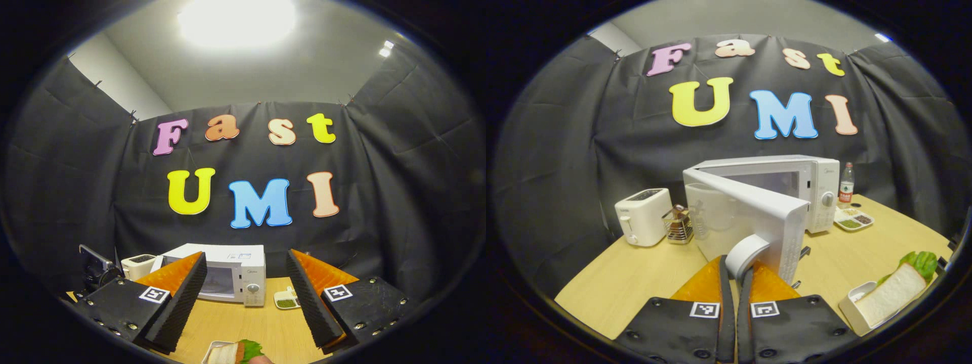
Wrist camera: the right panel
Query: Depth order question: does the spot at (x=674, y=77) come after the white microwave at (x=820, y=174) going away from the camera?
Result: Yep.
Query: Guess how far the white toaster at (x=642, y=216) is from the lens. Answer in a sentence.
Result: The camera is 45 cm from the white toaster at (x=642, y=216).
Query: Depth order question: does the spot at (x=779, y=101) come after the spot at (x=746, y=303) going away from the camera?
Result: Yep.
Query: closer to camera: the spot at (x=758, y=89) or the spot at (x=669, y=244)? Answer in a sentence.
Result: The spot at (x=669, y=244) is closer.
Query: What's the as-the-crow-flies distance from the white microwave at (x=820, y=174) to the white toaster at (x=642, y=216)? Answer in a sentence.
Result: That's roughly 55 cm.
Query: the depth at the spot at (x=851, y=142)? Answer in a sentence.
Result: The spot at (x=851, y=142) sits about 75 cm away.
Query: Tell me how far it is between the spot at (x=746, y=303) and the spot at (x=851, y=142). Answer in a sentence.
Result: The distance is about 106 cm.
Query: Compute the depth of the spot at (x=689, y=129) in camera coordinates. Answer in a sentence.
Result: I'd estimate 75 cm.
